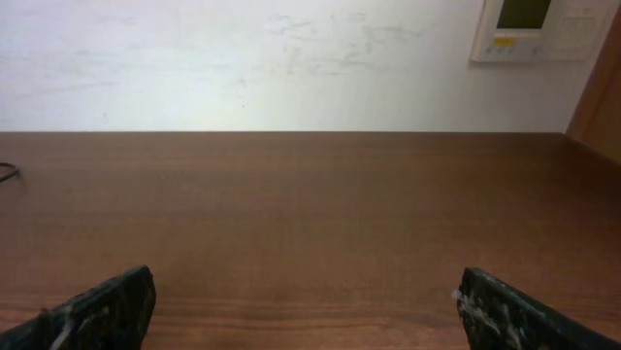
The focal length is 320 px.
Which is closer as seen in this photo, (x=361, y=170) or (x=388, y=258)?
(x=388, y=258)

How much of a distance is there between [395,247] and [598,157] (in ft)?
1.562

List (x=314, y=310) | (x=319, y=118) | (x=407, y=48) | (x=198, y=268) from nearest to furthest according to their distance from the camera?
(x=314, y=310) → (x=198, y=268) → (x=407, y=48) → (x=319, y=118)

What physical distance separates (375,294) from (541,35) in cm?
54.6

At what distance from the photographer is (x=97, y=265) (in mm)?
319

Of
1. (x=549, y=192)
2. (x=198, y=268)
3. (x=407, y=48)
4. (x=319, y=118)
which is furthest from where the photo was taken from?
(x=319, y=118)

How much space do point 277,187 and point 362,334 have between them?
241 mm

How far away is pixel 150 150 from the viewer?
1.786 ft

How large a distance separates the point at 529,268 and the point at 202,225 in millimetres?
363

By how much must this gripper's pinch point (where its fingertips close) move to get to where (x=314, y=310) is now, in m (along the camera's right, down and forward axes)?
(0.006, 0.087, 0.185)

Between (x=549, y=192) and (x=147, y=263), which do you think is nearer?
(x=147, y=263)

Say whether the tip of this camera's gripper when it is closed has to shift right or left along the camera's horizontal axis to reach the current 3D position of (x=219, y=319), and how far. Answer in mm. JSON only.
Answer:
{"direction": "left", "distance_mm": 76}

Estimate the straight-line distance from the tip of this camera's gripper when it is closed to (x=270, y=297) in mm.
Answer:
213

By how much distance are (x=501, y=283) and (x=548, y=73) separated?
67.5 centimetres

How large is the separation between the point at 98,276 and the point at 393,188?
37.0cm

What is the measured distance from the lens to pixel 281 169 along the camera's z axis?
0.495m

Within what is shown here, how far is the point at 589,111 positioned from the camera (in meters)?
0.586

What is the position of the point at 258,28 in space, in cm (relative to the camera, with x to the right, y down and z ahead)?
(-8.3, -24.4, 52.9)

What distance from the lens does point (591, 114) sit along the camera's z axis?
58.3 cm

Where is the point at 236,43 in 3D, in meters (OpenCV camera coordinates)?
(-0.123, -0.224, 0.539)

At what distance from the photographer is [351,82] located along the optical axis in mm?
578

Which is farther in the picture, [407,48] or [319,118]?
[319,118]

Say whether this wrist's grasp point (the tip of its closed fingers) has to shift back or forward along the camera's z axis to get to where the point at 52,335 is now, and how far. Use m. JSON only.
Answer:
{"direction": "back", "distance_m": 0.035}

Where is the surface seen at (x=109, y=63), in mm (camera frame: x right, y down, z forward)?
(-348, -193, 548)

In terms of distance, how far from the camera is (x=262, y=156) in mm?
533

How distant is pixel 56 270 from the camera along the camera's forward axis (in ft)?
1.028

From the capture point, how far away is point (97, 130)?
608 millimetres
